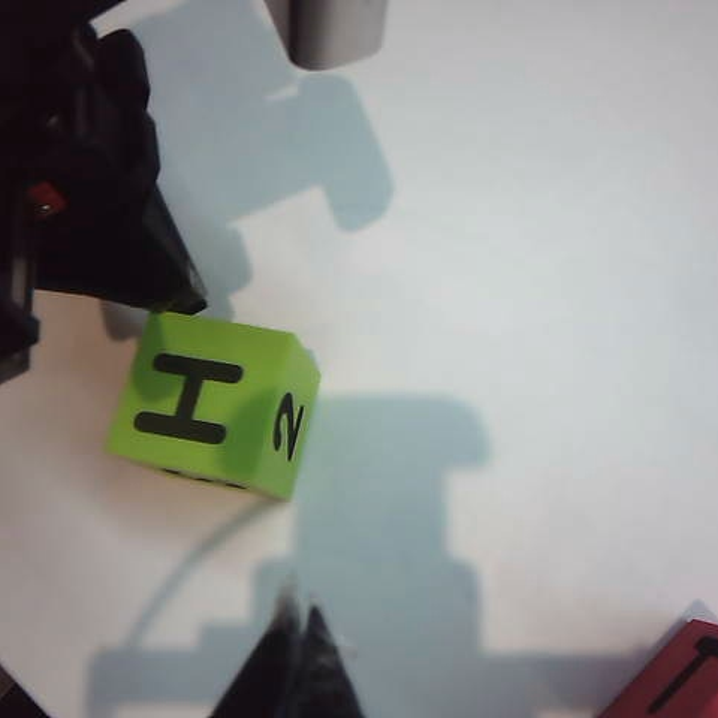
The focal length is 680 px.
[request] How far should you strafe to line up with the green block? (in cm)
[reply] left: 4.0 centimeters
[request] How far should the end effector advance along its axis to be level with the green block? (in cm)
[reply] around 11.5 centimeters
